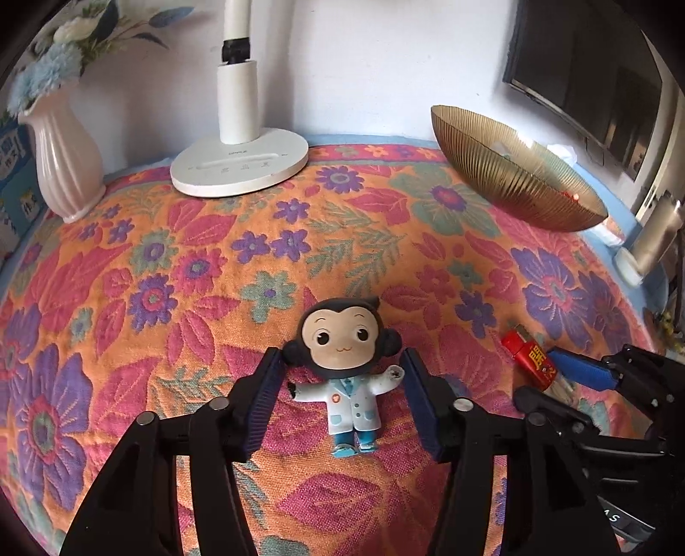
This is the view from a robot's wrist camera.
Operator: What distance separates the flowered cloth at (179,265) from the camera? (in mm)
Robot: 157
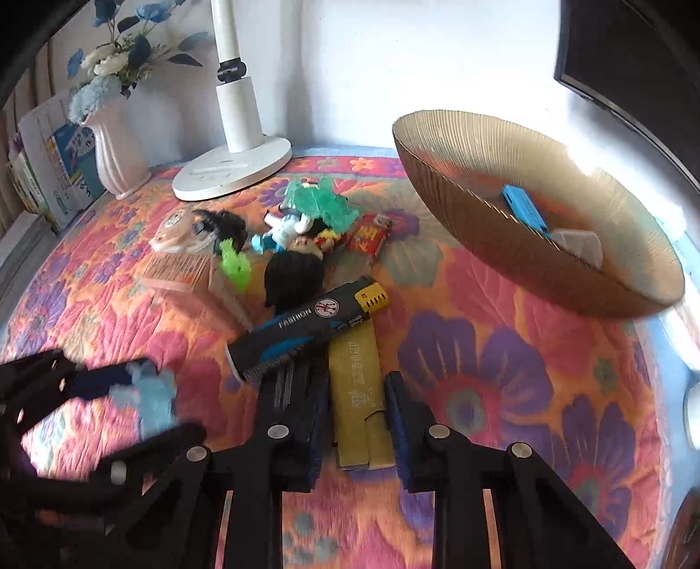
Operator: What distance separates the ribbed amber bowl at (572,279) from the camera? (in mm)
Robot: 87
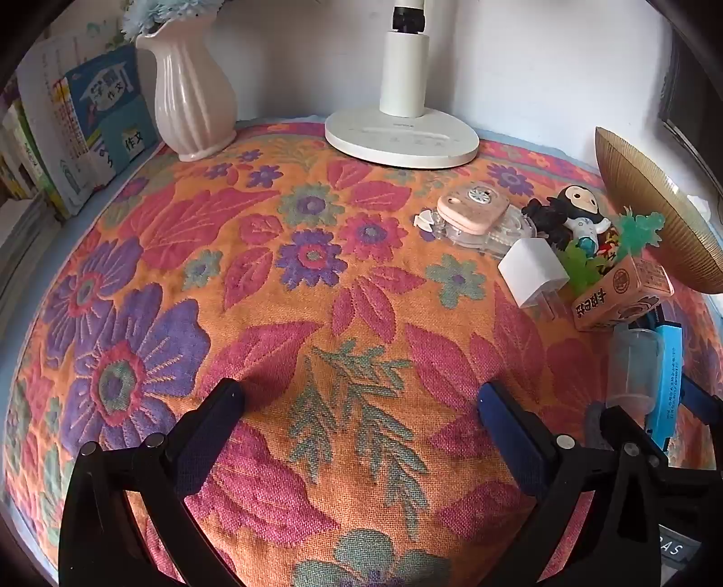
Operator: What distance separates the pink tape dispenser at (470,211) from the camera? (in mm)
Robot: 139
